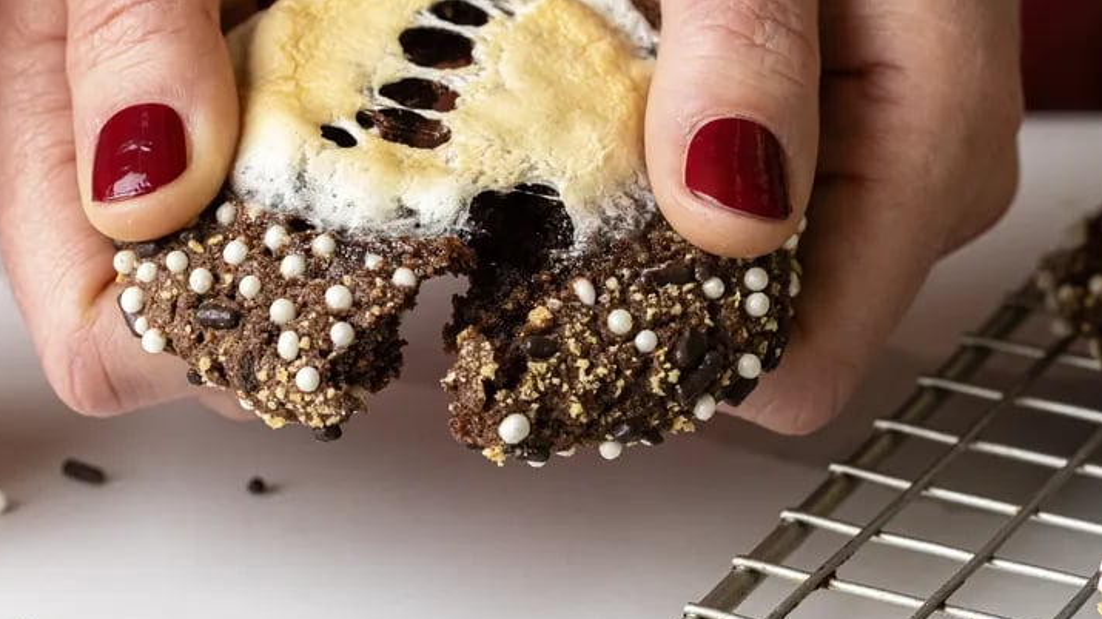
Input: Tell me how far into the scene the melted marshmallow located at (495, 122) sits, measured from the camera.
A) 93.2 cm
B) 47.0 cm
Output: B)
